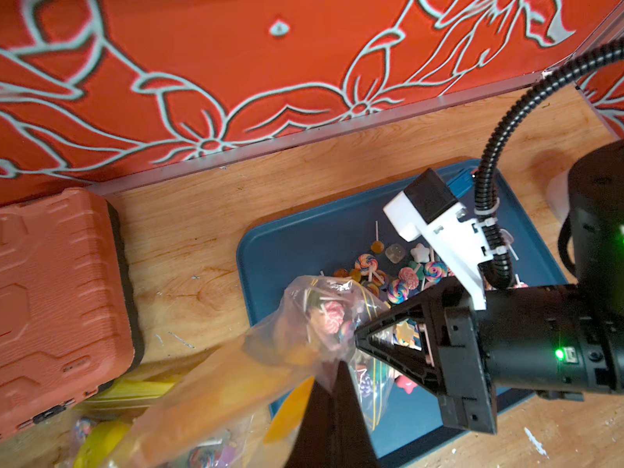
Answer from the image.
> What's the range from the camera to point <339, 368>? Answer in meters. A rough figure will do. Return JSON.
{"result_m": 0.09}
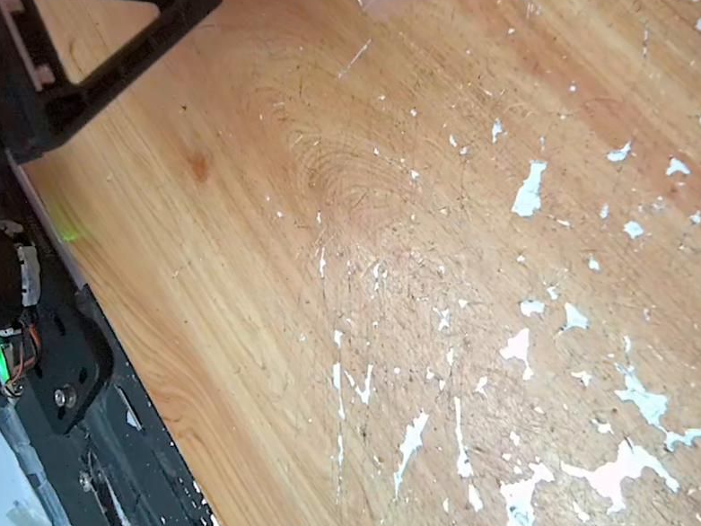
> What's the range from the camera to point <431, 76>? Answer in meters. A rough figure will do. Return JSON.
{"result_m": 0.23}
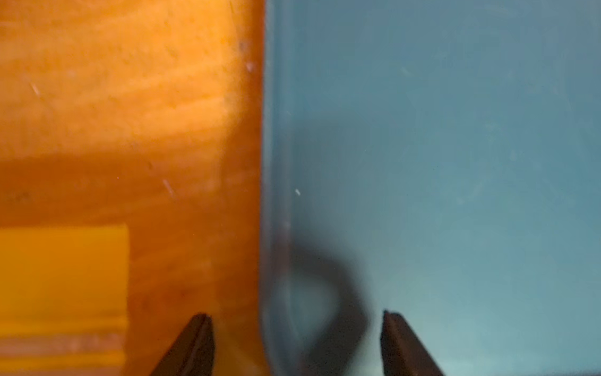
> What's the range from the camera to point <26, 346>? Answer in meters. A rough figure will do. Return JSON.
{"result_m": 0.09}
